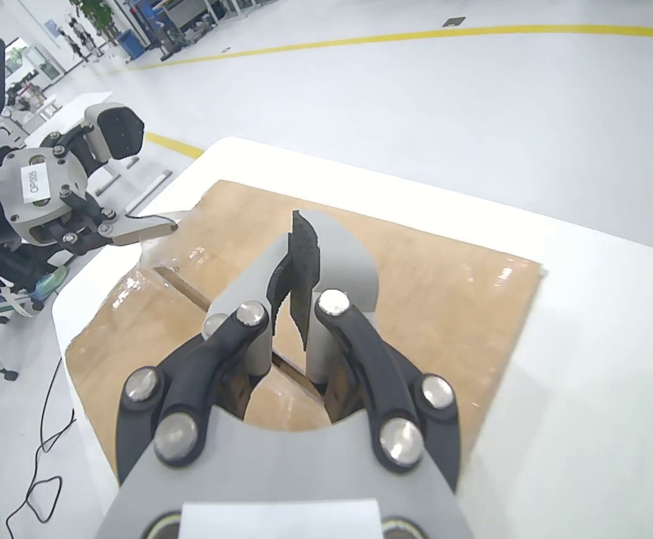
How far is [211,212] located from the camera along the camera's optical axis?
11.73 inches

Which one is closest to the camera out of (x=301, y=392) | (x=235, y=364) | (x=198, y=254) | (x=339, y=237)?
(x=235, y=364)

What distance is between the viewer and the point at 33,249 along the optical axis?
1578mm

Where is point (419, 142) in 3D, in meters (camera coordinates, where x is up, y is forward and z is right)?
(0.583, 1.357, 0.425)

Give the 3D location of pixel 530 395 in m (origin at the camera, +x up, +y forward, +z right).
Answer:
(-0.109, 0.276, 0.175)

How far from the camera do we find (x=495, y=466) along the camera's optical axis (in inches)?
10.24

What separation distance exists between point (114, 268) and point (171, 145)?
2164 mm

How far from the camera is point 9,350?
5.130 feet

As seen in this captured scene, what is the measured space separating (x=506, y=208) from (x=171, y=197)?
663 mm

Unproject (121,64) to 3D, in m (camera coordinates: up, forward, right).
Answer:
(3.793, 4.669, -3.835)

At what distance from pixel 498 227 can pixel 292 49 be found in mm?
2902

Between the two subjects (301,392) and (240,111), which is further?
(240,111)

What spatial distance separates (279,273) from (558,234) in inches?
14.02

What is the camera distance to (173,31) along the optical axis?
3.956 meters

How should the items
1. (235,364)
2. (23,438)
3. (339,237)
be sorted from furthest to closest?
(23,438)
(339,237)
(235,364)

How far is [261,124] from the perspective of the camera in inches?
76.40

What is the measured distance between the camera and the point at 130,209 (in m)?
1.913

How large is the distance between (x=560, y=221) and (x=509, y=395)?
0.199 metres

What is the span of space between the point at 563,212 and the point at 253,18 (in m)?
4.379

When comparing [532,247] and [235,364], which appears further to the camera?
[532,247]

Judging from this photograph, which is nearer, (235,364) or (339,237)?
(235,364)

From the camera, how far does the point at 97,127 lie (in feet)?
0.752

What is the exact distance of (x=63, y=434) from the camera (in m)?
1.172
